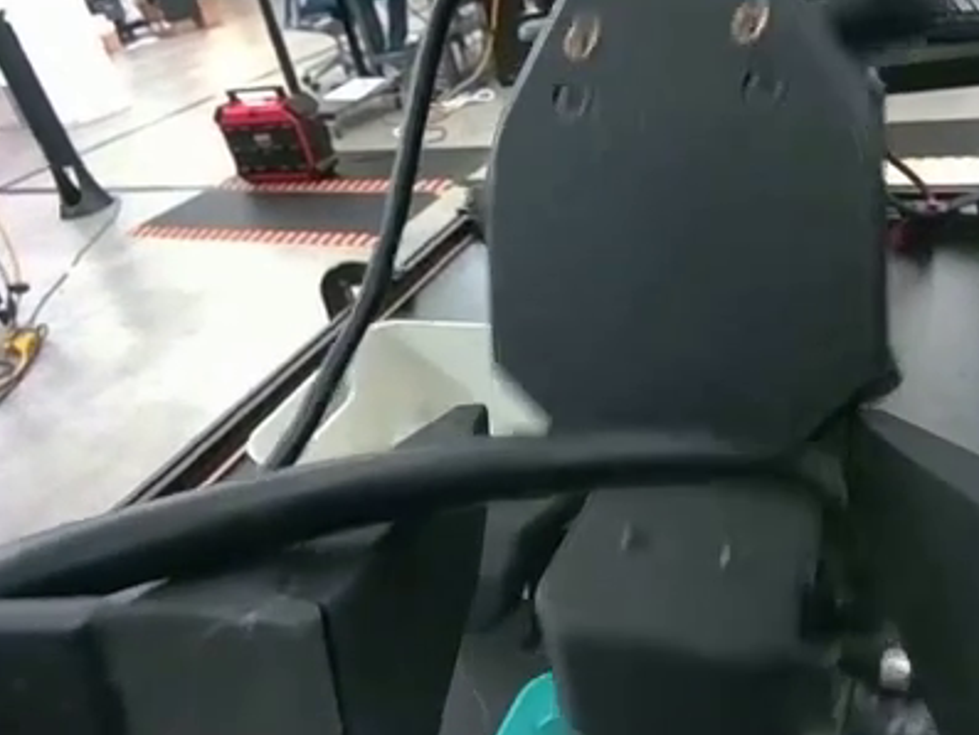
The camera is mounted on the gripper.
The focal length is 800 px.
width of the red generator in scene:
50 cm
